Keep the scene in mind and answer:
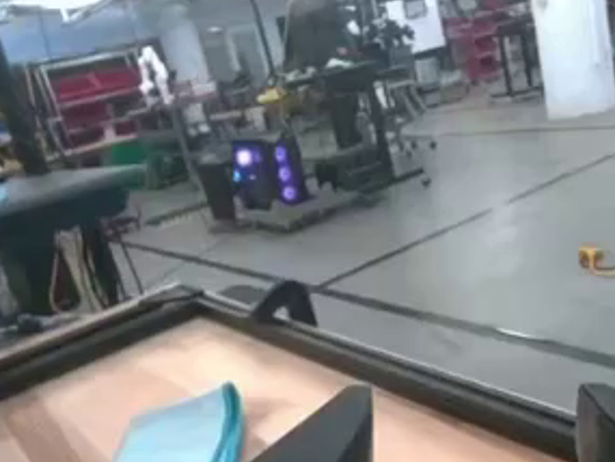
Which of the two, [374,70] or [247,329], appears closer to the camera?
[247,329]

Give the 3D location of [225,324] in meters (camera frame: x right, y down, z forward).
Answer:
(-0.087, 0.104, 0.781)

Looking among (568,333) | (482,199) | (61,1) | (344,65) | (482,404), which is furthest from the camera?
(61,1)

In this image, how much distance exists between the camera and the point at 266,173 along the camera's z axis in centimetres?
520.1

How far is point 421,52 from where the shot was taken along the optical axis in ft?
19.309

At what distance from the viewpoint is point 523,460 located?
0.393 metres

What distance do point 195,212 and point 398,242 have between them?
2.622 metres

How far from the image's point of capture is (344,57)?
522.1 centimetres

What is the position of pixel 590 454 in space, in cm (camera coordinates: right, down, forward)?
(4.1, 3.2, 9.5)

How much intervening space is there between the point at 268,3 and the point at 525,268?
11.590 ft

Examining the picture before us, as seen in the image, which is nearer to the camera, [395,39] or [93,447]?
[93,447]

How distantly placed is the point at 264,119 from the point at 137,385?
4827 millimetres

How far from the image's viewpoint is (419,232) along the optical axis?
419.8 cm

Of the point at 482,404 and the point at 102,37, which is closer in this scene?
the point at 482,404

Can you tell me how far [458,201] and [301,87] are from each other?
1.494 m

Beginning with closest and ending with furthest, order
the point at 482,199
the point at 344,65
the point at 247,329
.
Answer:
the point at 247,329, the point at 482,199, the point at 344,65

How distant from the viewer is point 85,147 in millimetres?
5824

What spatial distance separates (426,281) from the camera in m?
3.377

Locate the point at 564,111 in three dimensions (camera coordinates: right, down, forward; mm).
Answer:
(2115, -989, 5615)

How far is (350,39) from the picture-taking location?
17.035 feet

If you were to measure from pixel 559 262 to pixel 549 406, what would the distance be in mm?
2947

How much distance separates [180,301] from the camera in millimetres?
858

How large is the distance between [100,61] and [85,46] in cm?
17.1
